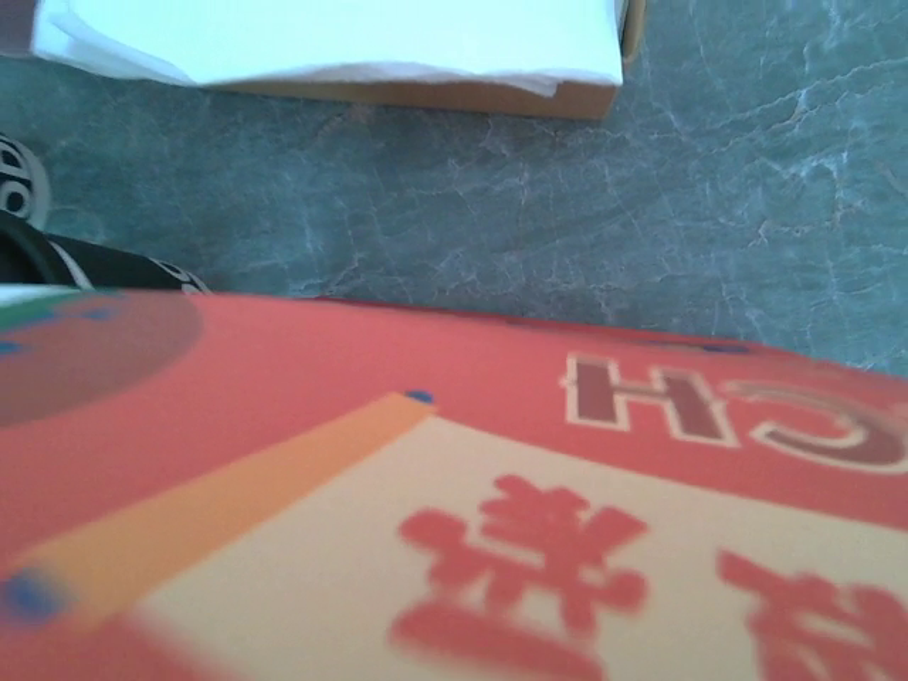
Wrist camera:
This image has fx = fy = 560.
the black-lidded cup at <36, 256> distance along gripper axis - 9.7cm.
Tool tip up/down in camera frame to the black-lidded cup at <36, 256> - Up.
the black-lidded cup at <36, 256> offset from gripper (L/R) - Left: 13.3cm.
